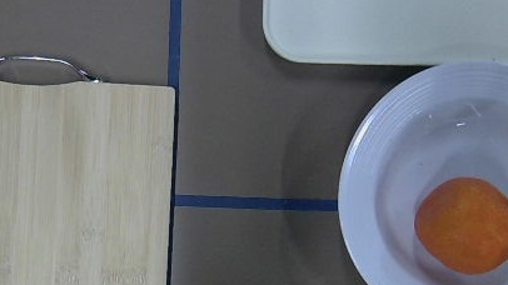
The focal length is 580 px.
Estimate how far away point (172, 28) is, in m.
0.490
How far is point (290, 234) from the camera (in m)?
0.505
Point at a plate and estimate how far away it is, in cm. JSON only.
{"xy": [488, 120], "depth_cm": 48.7}
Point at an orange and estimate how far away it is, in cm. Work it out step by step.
Position in the image: (466, 220)
Opposite edges: (433, 190), (503, 260)
Size in the image = √((503 - 433)² + (260 - 190)²) = 99 px
Real size ≈ 7.6 cm
Distance from the camera = focal length · real size / size in the image = 580 · 7.6 / 99 = 44.5 cm
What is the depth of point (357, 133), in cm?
47.0
